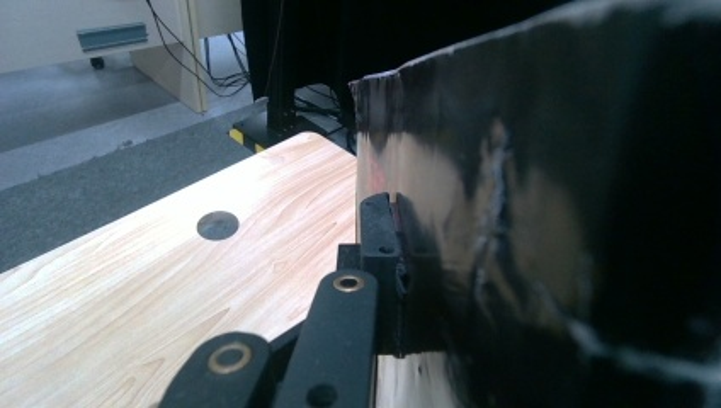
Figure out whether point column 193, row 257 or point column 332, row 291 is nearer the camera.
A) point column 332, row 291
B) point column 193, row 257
A) point column 332, row 291
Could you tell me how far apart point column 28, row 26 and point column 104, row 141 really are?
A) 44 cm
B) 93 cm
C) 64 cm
A) 44 cm
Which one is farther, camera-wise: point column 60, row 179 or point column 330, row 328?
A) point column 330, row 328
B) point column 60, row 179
B) point column 60, row 179
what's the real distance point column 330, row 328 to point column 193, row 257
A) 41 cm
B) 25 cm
A) 41 cm
